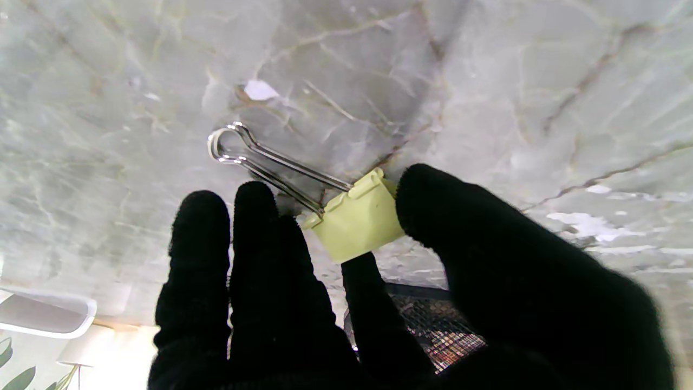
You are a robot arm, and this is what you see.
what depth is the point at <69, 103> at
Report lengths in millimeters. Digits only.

99

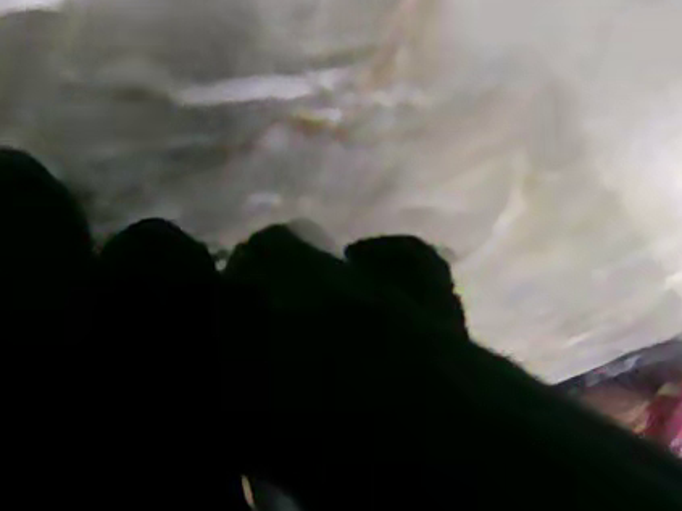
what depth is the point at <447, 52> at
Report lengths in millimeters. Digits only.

92

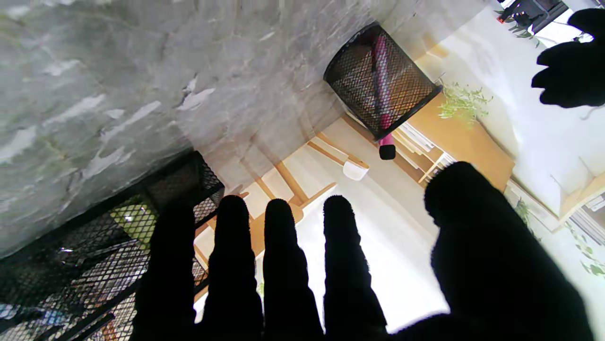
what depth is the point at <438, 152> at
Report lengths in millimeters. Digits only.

574

